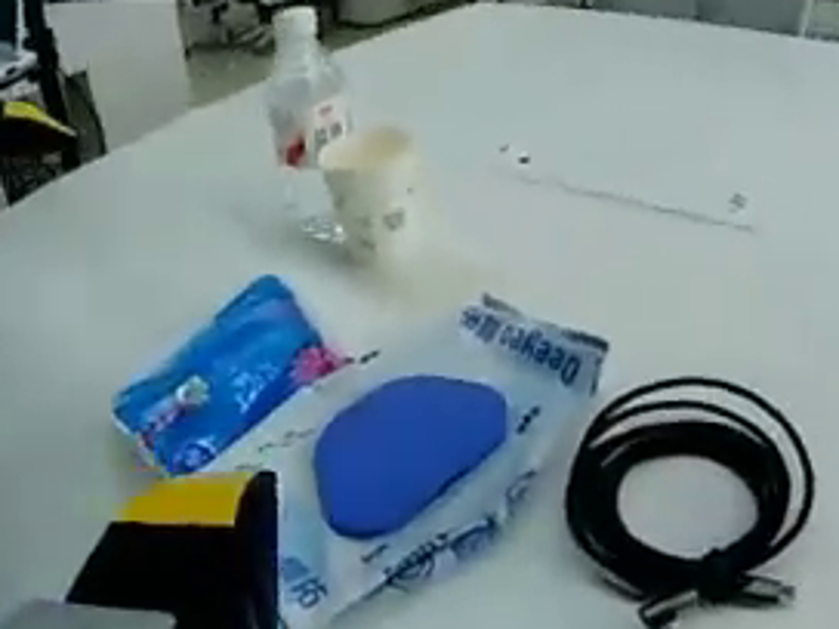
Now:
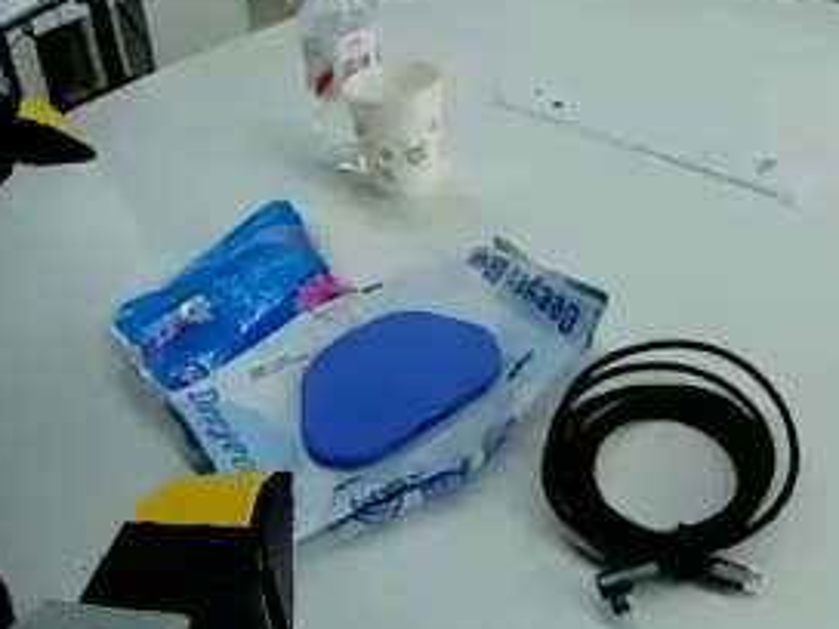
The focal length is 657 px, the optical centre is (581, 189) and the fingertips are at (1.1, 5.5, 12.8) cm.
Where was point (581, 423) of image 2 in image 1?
[599, 466]
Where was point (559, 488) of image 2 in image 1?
[589, 530]
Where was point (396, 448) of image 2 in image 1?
[419, 512]
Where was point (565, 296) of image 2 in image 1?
[564, 348]
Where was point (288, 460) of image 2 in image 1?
[308, 532]
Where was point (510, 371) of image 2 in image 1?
[519, 425]
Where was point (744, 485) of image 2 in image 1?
[764, 508]
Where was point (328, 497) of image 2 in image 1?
[358, 568]
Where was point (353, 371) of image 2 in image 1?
[364, 441]
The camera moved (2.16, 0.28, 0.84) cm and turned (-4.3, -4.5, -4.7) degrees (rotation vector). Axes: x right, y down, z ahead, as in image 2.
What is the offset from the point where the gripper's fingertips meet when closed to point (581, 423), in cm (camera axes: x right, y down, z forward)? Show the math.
In image 1: (599, 466)
Lens distortion: large, but it mostly cancels out here
Without the rotation = (599, 466) rotated by (4.3, 4.5, 4.7) degrees = (629, 413)
Parallax in x = 629 - 581 = 48 px
Pixels from centre = 629 - 581 = 48 px
Depth = (focal length * move right - pixels from centre * move ahead) / parallax = (657 * 2.16 - 48 * 0.84) / 48 = (1419.12 - 40.32) / 48 = 1378.8 / 48 = 28.7 cm
Right of the camera ≈ 0.0 cm
Down from the camera ≈ 10.8 cm
Offset = (right, down, depth) - fingertips = (0.0, 10.8, 28.7) - (1.1, 5.5, 12.8) = (-1.1, 5.3, 15.9) cm
Would the fingertips close on that exact spot? no
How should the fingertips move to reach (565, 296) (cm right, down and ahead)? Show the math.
In image 1: (564, 348)
Lens distortion: small
Without the rotation = (564, 348) rotated by (4.3, 4.5, 4.7) degrees = (605, 297)
Parallax in x = 605 - 565 = 40 px
Pixels from centre = 605 - 581 = 24 px
Depth = (focal length * move right - pixels from centre * move ahead) / parallax = (657 * 2.16 - 24 * 0.84) / 40 = (1419.12 - 20.16) / 40 = 1398.96 / 40 = 35.0 cm
Right of the camera = (x - centre x) * depth / focal length = (565 - 581) * 35.0 / 657 = -0.9 cm
Down from the camera = (y - centre y) * depth / focal length = (296 - 189) * 35.0 / 657 = 5.7 cm
Offset = (right, down, depth) - fingertips = (-0.9, 5.7, 35.0) - (1.1, 5.5, 12.8) = (-2.0, 0.2, 22.2) cm
Would the fingertips close on that exact spot? no
